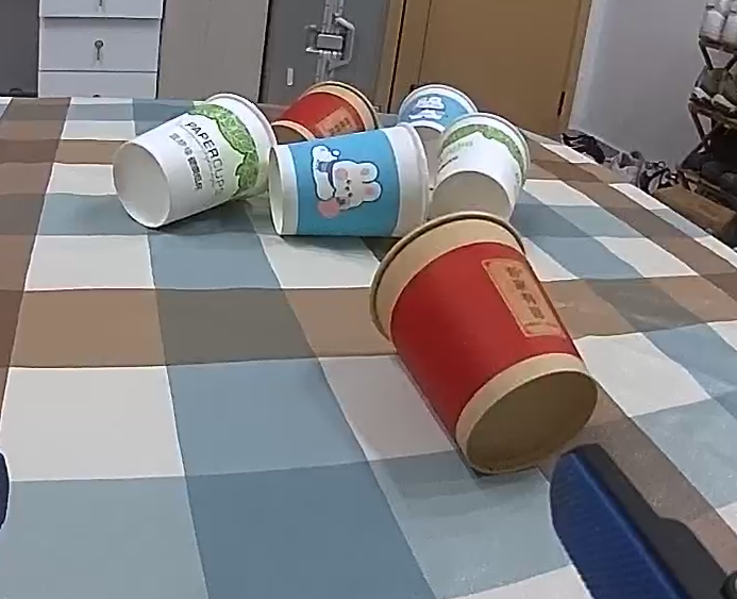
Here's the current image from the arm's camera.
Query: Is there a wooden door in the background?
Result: Yes, a brown wooden door is visible behind the table.
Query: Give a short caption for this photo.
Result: Paper cups lying on a table
Query: In this image, which is closer: the blue rabbit cup @ [349, 194] or pixel [157, 406]?
Result: Pixel [157, 406]
Query: Please give distance of pixel [118, 18] from the blue rabbit cup @ [349, 194].
Result: 1.753 meters
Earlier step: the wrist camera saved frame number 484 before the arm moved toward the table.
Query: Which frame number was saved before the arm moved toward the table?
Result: Frame number 484 was saved before the arm moved.
Query: Not the pixel distance, the real one: how far is the white-and-green cup @ [194, 162] from the red paper cup @ [481, 337]?
Result: 0.256 meters
Query: Compare the depth of the red paper cup @ [481, 337] and the white-and-green cup @ [194, 162]; which is closer to the camera?
Result: The red paper cup
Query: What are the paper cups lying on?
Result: The paper cups are lying on a checked tablecloth.
